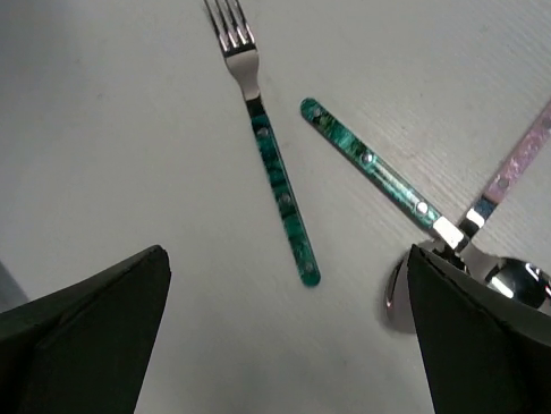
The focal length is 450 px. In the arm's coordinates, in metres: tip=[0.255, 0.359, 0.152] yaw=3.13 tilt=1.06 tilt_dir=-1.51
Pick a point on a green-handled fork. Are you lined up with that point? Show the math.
Green-handled fork: pixel (274, 180)
Going straight down, the gripper lands at: (326, 271)
Gap right in the image ~ -0.032 m
Gap up in the image ~ 0.057 m
Image right, in the arm's axes = (cos(yaw), sin(yaw)) = (cos(3.13), sin(3.13)) = (-1.000, 0.012)
Image up, in the arm's axes = (-sin(yaw), cos(yaw)) = (-0.012, -1.000)
Move = gap right * image right + gap up * image up = -0.032 * (-1.000, 0.012) + 0.057 * (-0.012, -1.000) = (0.031, -0.057) m
New position = tip + move = (0.255, 0.359) + (0.031, -0.057) = (0.286, 0.302) m
Distance to move = sqrt(0.031**2 + (-0.057)**2) = 0.065 m
Lined up (within 0.02 m)? 0.065 >= 0.02, so no
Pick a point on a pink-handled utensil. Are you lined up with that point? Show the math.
Pink-handled utensil: pixel (533, 138)
Going straight down, the gripper lands at: (326, 271)
Gap right in the image ~ 0.127 m
Gap up in the image ~ 0.078 m
Image right, in the arm's axes = (cos(yaw), sin(yaw)) = (cos(3.13), sin(3.13)) = (-1.000, 0.012)
Image up, in the arm's axes = (-sin(yaw), cos(yaw)) = (-0.012, -1.000)
Move = gap right * image right + gap up * image up = 0.127 * (-1.000, 0.012) + 0.078 * (-0.012, -1.000) = (-0.128, -0.076) m
New position = tip + move = (0.255, 0.359) + (-0.128, -0.076) = (0.127, 0.283) m
Distance to move = sqrt((-0.128)**2 + (-0.076)**2) = 0.149 m
Lined up (within 0.02 m)? 0.149 >= 0.02, so no
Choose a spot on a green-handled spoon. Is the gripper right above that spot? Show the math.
Green-handled spoon: pixel (380, 172)
Going straight down, the gripper lands at: (326, 271)
Gap right in the image ~ 0.035 m
Gap up in the image ~ 0.060 m
Image right, in the arm's axes = (cos(yaw), sin(yaw)) = (cos(3.13), sin(3.13)) = (-1.000, 0.012)
Image up, in the arm's axes = (-sin(yaw), cos(yaw)) = (-0.012, -1.000)
Move = gap right * image right + gap up * image up = 0.035 * (-1.000, 0.012) + 0.060 * (-0.012, -1.000) = (-0.036, -0.060) m
New position = tip + move = (0.255, 0.359) + (-0.036, -0.060) = (0.219, 0.299) m
Distance to move = sqrt((-0.036)**2 + (-0.060)**2) = 0.070 m
Lined up (within 0.02 m)? 0.070 >= 0.02, so no
